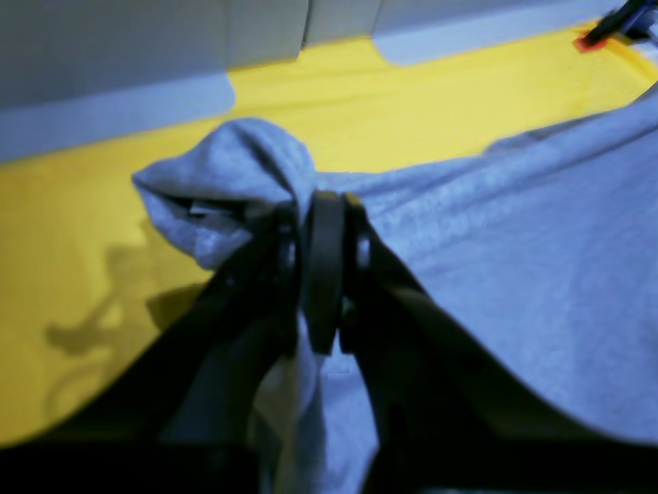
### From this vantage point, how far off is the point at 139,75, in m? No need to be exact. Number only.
0.37

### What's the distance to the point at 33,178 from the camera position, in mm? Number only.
340

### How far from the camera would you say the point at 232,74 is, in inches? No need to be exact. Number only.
17

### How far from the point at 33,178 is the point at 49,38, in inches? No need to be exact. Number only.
5

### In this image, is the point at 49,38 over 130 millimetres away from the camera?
Yes.

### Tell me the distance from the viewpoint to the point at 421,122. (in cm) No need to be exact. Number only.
46

